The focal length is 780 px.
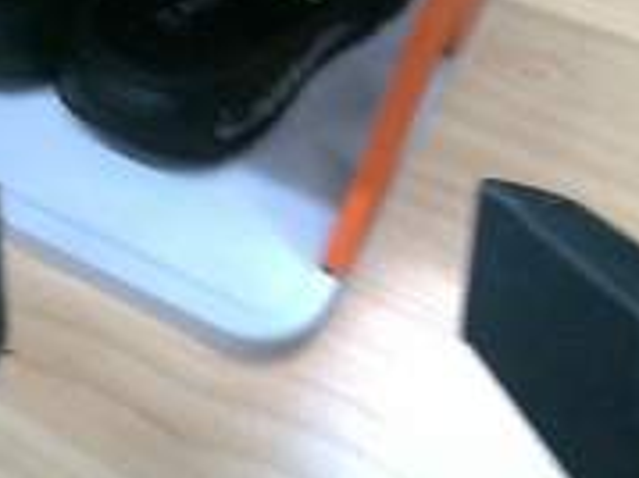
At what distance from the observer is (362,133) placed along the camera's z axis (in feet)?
0.885

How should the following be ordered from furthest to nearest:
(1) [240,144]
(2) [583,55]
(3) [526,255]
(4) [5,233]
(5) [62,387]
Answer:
(2) [583,55], (1) [240,144], (4) [5,233], (5) [62,387], (3) [526,255]

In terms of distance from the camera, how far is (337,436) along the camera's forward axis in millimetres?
214

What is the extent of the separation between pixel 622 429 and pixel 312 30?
19.8 centimetres

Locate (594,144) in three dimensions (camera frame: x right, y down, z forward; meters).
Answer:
(0.094, -0.034, 0.291)

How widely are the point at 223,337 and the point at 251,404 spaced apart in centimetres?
2.0

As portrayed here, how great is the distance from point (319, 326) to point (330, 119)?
0.254 feet

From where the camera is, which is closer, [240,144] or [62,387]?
[62,387]

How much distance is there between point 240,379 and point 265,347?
1.1cm

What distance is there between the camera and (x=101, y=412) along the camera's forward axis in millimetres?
206

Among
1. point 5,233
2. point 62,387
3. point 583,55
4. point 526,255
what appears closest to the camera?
point 526,255

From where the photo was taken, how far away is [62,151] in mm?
246

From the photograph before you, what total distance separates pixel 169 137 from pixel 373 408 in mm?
100

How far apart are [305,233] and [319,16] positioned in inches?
2.94

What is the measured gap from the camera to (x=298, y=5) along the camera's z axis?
0.251m

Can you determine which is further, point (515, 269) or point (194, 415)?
point (194, 415)

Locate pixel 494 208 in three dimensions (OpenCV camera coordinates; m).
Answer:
(0.020, -0.004, 0.099)

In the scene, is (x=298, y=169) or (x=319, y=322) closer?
(x=319, y=322)

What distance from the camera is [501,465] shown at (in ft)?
0.714

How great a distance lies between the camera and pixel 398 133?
215mm

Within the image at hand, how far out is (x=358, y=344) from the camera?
23.1 cm

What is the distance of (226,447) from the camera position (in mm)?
207

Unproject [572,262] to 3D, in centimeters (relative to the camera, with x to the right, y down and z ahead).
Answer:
(2.5, 0.2, 8.5)
